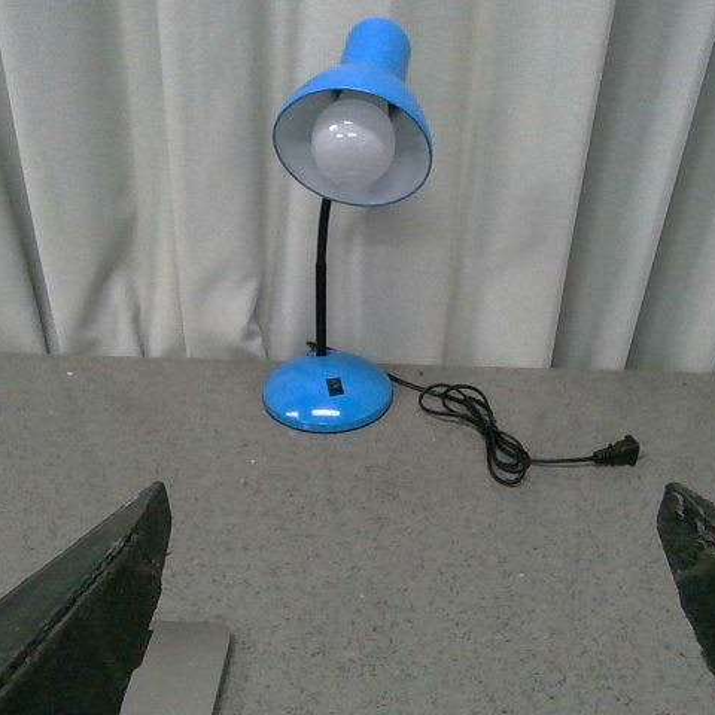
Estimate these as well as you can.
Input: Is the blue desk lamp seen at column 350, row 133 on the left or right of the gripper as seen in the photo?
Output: Should be left.
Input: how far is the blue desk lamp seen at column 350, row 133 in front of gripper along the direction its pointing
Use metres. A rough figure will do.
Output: Roughly 0.35m ahead of the tips.
